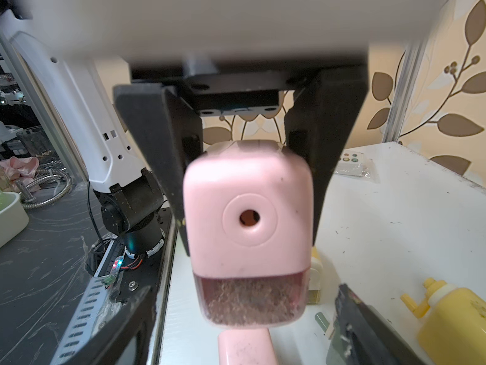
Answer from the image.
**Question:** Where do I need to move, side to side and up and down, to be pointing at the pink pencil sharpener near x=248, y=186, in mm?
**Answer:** Right 0 millimetres and up 51 millimetres.

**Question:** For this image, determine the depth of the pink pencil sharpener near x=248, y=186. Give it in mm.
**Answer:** About 79 millimetres.

